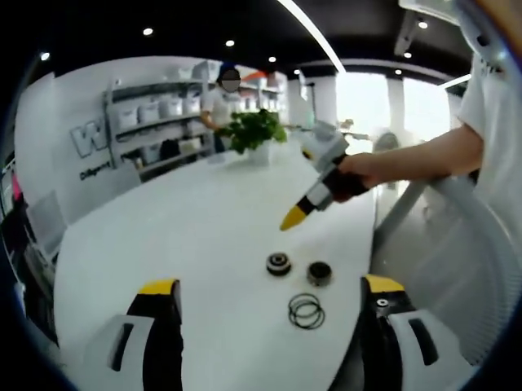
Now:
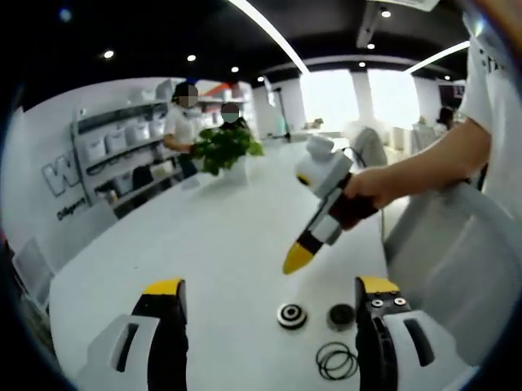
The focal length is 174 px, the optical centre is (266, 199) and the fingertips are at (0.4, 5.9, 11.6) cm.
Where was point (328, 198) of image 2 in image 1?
[324, 171]
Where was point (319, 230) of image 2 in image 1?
[313, 194]
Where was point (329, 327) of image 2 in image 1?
[307, 280]
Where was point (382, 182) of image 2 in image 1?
[374, 165]
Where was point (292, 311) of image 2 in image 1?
[279, 259]
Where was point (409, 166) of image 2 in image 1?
[402, 156]
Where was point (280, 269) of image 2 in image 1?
[278, 226]
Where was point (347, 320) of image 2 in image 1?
[323, 274]
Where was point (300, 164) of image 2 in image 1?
[306, 141]
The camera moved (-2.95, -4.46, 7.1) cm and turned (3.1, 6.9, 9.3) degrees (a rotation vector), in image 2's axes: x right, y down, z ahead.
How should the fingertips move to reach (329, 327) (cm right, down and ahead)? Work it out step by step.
Same point in image 1: (307, 280)
Lens distortion: too large to triangulate
Estimated depth ~ 18.2 cm
Right of the camera ~ 8.7 cm
Down from the camera ~ 17.9 cm
Offset = (right, down, depth) - fingertips = (8.7, 17.9, 18.2) - (0.4, 5.9, 11.6) = (8.3, 12.0, 6.6) cm
Between the fingers? no
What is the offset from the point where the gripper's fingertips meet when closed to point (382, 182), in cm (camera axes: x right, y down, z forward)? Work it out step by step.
Same point in image 1: (374, 165)
Lens distortion: too large to triangulate
Estimated depth ~ 19.7 cm
Right of the camera ~ 15.8 cm
Down from the camera ~ -2.3 cm
Offset = (right, down, depth) - fingertips = (15.8, -2.3, 19.7) - (0.4, 5.9, 11.6) = (15.4, -8.2, 8.1) cm
Between the fingers? no
